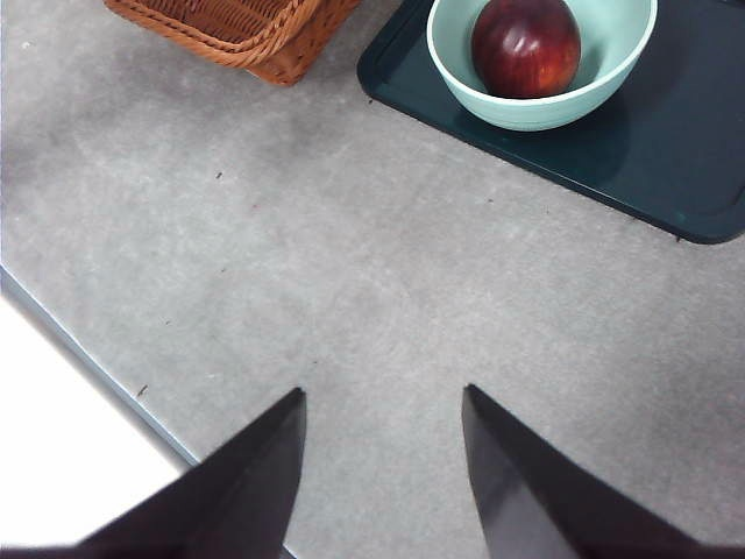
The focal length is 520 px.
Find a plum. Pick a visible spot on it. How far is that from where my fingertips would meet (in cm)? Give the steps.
Where the fingertips would meet: at (385, 404), depth ≈ 12.3 cm
Plum: at (524, 48), depth ≈ 28.3 cm
Forward = object depth - fingertip depth = 28.3 - 12.3 = 16.0 cm
Right of the fingertips ≈ 7.6 cm
Down from the fingertips ≈ -15.3 cm
Total distance = √(forward² + right² + down²) = √(16.0² + 7.6² + (-15.3)²) = 23.4 cm
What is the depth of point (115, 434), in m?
0.331
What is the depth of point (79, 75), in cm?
46.8
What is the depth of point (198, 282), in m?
0.355
